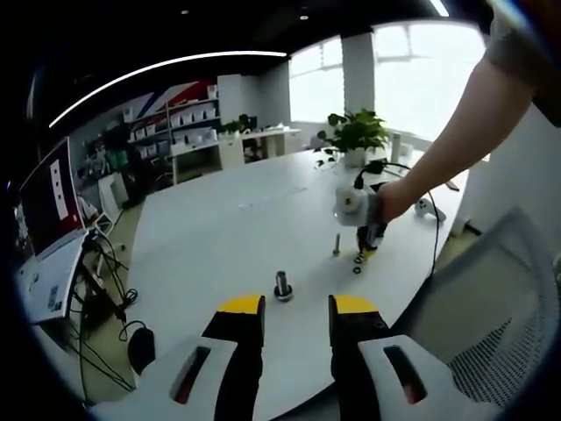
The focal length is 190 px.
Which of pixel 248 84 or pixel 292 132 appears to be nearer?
pixel 292 132

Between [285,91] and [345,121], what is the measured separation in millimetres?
4070

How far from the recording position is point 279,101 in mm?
4369

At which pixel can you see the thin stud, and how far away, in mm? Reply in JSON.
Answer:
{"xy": [337, 243], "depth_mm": 418}

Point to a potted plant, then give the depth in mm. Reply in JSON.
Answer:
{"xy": [355, 132], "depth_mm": 918}

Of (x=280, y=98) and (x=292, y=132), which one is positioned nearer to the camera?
(x=292, y=132)

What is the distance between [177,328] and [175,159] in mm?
3360

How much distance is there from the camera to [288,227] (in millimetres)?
539

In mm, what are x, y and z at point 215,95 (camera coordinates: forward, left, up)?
(4409, 2363, 3574)

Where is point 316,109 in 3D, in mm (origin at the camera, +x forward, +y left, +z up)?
(3440, -466, 2189)

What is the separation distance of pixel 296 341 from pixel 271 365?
59mm

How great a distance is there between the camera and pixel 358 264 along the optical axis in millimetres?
395

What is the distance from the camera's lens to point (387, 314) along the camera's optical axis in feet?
0.90

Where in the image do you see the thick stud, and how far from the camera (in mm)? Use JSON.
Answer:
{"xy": [283, 284], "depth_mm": 313}

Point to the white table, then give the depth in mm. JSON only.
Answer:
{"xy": [219, 228], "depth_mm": 553}

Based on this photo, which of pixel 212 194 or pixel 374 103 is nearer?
pixel 212 194

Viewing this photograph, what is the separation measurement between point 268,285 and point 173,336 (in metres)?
0.23

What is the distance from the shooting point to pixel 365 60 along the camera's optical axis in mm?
1921

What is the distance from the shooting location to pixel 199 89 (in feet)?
13.83

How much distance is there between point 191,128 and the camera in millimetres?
4475

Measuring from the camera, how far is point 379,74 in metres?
1.91

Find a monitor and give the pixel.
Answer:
(48, 197)
